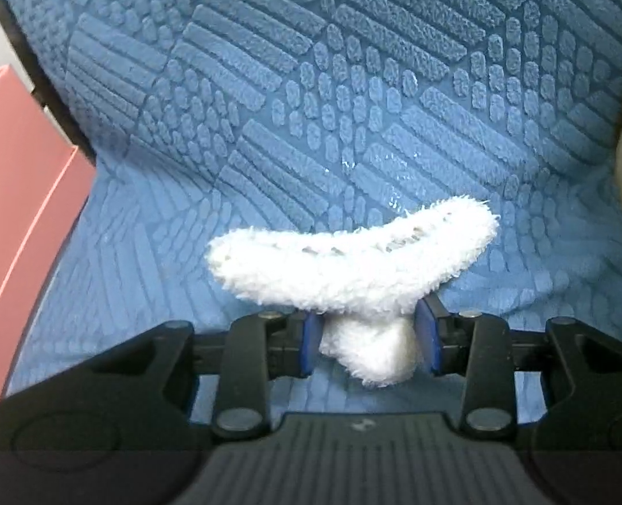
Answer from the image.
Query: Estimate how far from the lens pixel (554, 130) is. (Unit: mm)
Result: 186
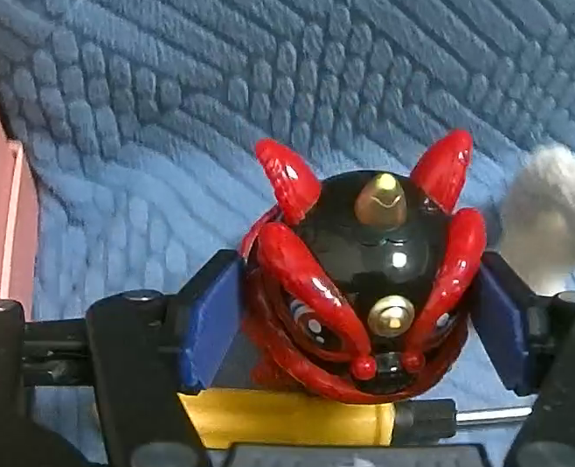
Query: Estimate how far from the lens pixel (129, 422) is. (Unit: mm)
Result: 74
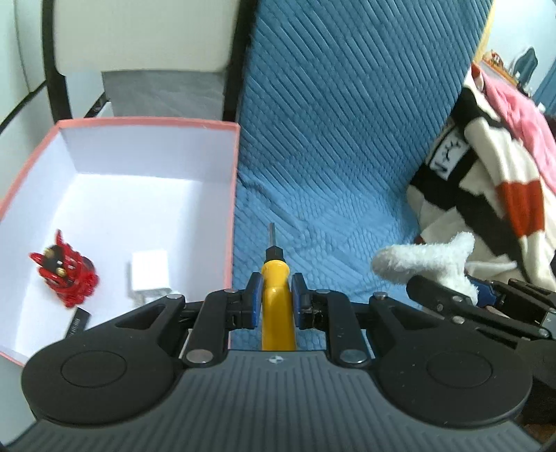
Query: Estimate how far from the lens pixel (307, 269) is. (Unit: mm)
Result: 367
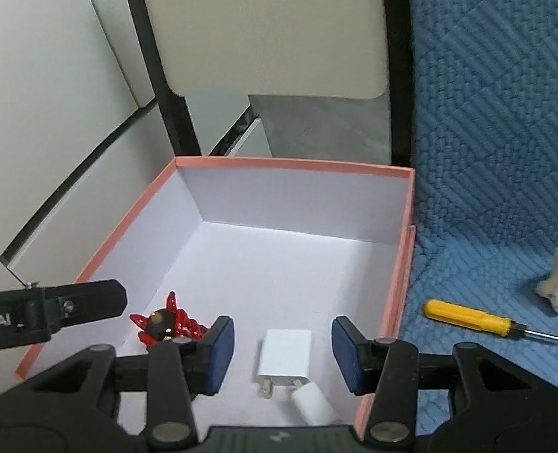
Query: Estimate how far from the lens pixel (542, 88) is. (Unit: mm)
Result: 261
